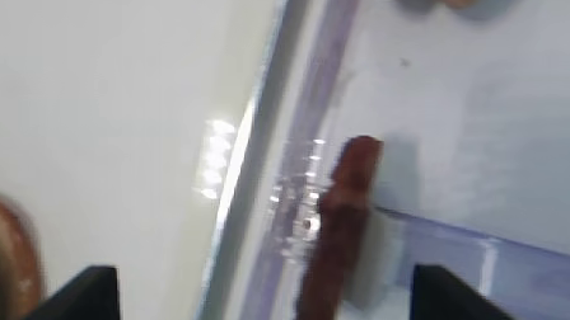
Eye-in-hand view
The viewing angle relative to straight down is 9°.
